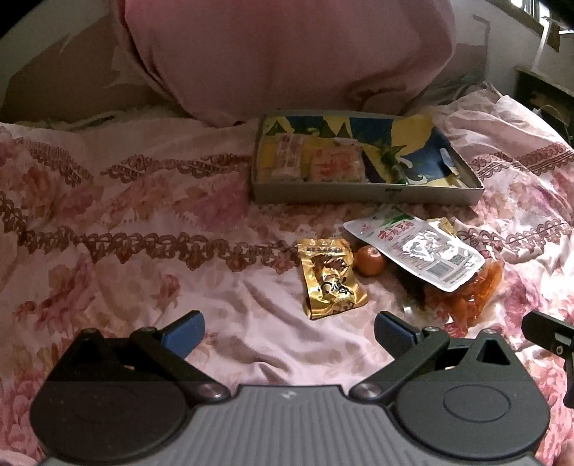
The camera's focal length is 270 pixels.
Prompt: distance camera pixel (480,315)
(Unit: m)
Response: From the viewpoint of this photo, pixel (480,315) is 0.230 meters away.

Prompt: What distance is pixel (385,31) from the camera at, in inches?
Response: Pixel (385,31) is at a depth of 18.0 inches.

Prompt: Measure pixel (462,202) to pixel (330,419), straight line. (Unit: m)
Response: Taking depth into account, pixel (462,202) and pixel (330,419) are 0.402 meters apart.

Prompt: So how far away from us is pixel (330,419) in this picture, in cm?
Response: From the lens, pixel (330,419) is about 5.0 centimeters away.

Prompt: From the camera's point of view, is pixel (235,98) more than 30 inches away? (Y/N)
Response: N

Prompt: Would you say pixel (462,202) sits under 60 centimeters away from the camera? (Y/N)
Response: Y

